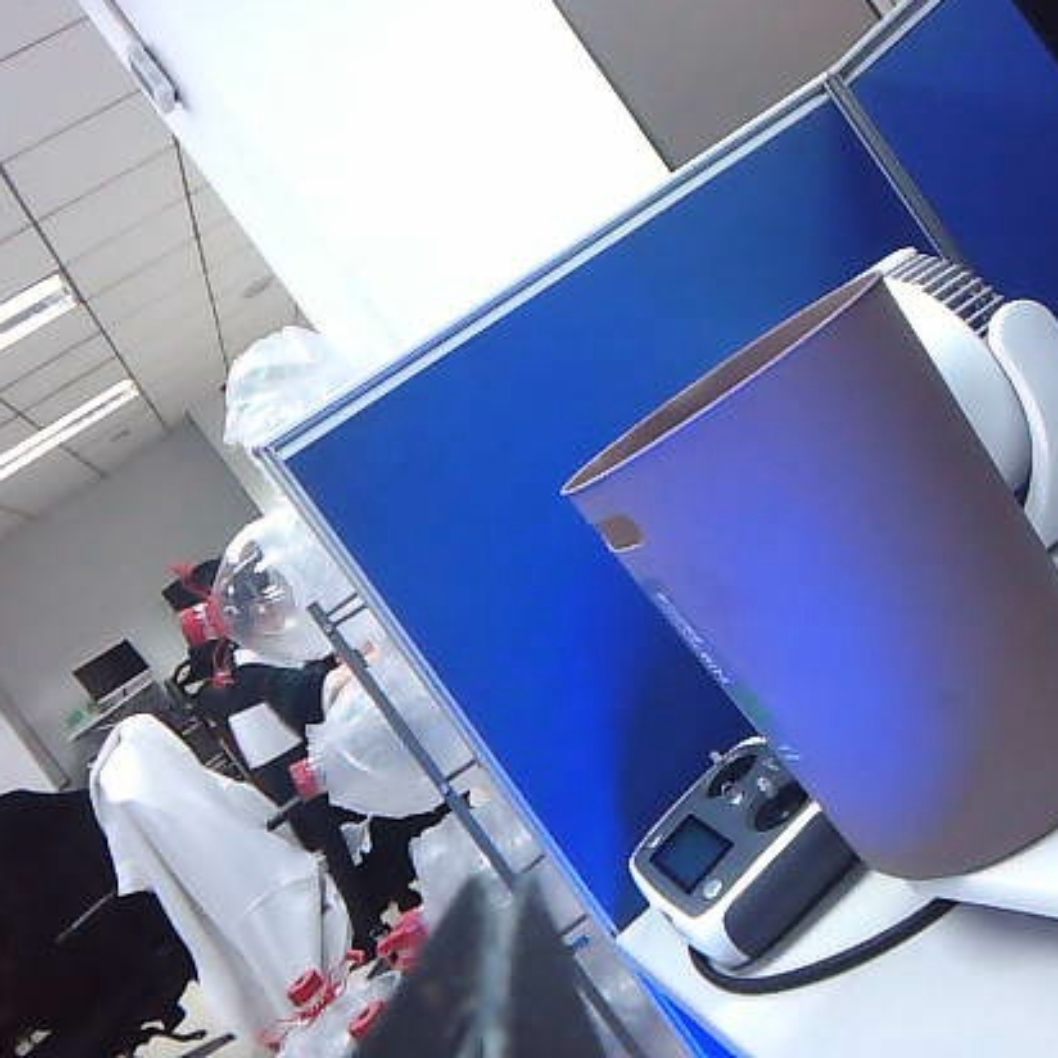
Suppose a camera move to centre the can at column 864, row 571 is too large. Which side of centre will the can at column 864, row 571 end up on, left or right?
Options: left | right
left
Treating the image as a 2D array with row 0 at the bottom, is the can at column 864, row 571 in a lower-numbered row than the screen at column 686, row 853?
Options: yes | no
no
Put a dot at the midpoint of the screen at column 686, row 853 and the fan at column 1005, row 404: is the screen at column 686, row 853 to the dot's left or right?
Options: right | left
left
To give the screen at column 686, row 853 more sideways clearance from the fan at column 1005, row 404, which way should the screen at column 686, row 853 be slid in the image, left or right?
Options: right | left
left
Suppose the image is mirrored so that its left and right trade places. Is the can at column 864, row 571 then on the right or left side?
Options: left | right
left
